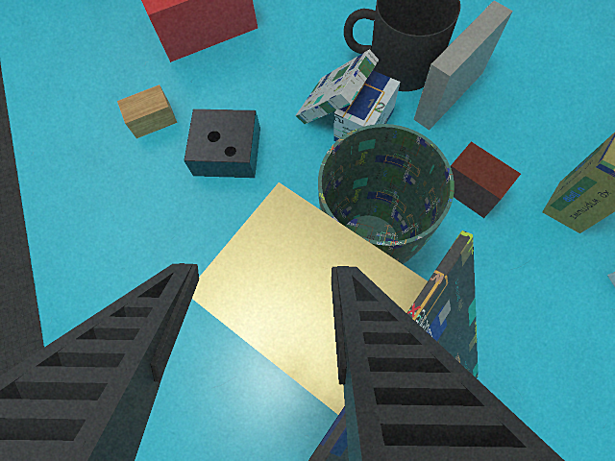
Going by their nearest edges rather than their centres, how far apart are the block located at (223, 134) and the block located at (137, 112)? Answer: Around 2.9 centimeters
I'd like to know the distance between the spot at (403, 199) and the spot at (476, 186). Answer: Around 7.4 centimeters
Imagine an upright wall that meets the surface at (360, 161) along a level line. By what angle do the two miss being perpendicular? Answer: Around 87°
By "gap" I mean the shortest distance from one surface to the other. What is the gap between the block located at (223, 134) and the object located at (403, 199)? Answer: Around 10.1 centimeters
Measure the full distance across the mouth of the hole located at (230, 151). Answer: Around 1.2 centimeters
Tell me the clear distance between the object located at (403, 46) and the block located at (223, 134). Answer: Around 13.1 centimeters
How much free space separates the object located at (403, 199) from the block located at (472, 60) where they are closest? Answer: Around 10.6 centimeters
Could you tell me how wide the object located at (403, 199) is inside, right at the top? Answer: Around 9.1 centimeters
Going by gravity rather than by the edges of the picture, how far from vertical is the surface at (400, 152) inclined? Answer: Around 1°
